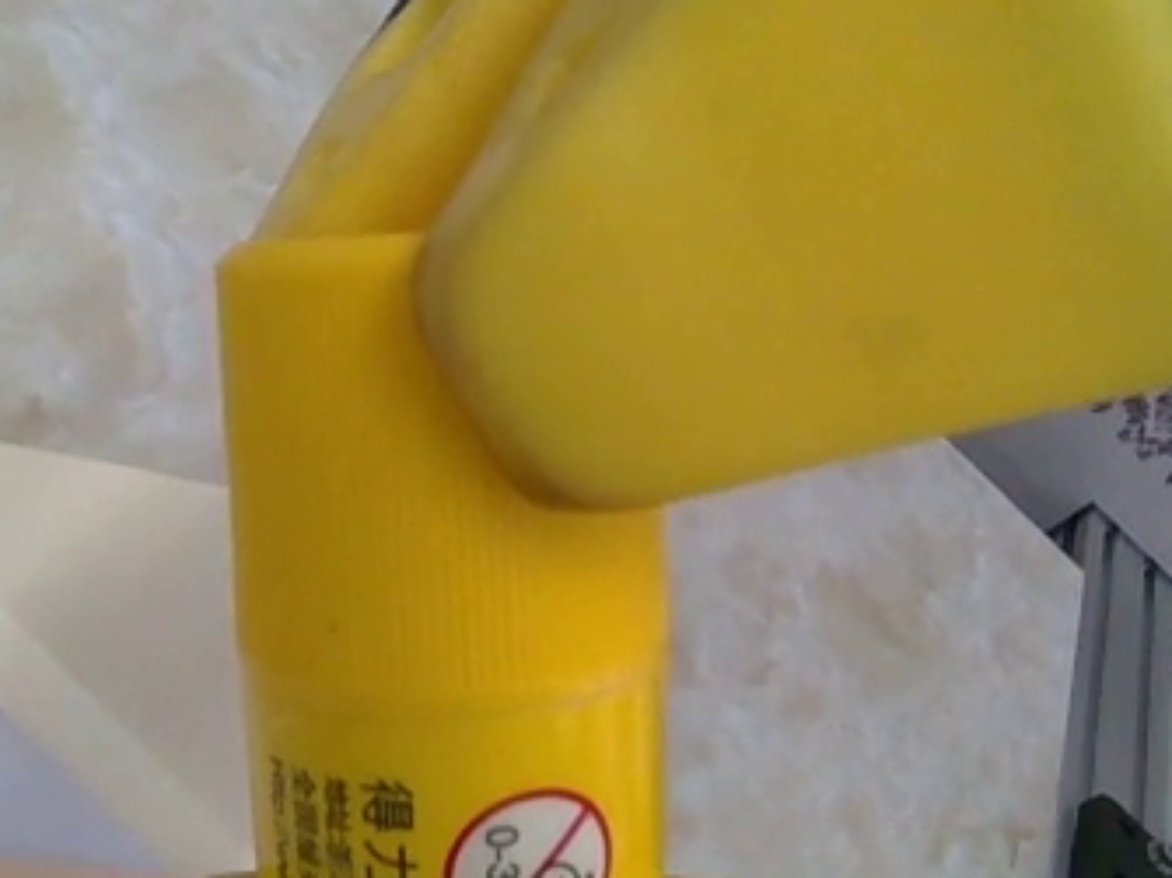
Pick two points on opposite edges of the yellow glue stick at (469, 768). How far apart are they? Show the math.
Real span ~ 2.3 cm
Edges: (254, 781), (659, 757)
Span in pixels = sqrt((659 - 254)**2 + (781 - 757)**2) = 406 px
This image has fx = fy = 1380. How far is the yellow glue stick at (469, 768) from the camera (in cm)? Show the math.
Distance = focal length * real span / span in pixels = 1380 * 2.3 / 406 = 7.8 cm
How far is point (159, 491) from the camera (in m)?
0.374
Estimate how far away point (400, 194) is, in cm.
7.6
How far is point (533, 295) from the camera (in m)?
0.064
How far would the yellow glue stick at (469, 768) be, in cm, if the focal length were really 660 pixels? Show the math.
Distance = focal length * real span / span in pixels = 660 * 2.3 / 406 = 3.7 cm
